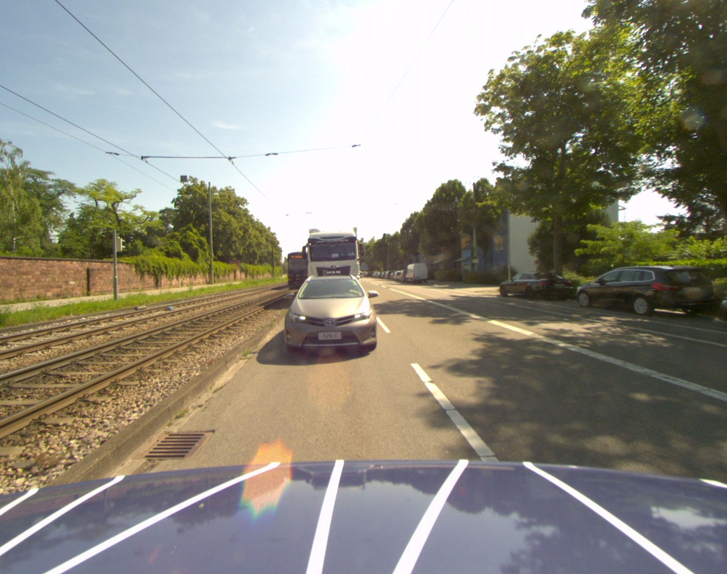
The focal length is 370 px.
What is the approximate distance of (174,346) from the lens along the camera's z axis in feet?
27.7

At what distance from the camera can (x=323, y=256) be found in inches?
724

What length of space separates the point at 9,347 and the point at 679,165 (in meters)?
20.7

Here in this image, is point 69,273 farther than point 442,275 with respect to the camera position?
No

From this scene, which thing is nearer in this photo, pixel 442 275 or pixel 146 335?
pixel 146 335

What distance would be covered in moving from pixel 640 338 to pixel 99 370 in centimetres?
1146

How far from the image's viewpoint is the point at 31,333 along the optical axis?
31.4 ft

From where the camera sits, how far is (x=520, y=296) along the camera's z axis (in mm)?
22536

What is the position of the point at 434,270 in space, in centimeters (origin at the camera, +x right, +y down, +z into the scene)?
(1098, -261, 5838)

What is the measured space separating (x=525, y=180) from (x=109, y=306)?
23.7 m

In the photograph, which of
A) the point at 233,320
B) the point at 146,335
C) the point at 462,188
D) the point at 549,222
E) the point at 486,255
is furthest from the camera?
the point at 462,188

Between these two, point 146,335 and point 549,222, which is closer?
point 146,335

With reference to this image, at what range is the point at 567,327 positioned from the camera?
10.4 metres

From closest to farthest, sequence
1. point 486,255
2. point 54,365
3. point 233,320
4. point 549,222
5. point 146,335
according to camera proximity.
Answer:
point 54,365, point 146,335, point 233,320, point 549,222, point 486,255

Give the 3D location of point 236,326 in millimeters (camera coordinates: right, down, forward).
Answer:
(-3875, 1200, 10896)

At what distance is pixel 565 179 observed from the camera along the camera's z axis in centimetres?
2215

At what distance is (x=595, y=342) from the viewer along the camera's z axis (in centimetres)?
824

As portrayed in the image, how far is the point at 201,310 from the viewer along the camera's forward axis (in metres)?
15.7

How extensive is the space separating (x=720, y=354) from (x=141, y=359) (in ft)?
36.8

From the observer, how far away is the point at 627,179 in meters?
19.5

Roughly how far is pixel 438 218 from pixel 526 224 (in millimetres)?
11274

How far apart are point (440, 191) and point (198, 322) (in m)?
42.2

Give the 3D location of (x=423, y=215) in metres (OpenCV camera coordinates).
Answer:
(9.47, -11.55, 59.66)
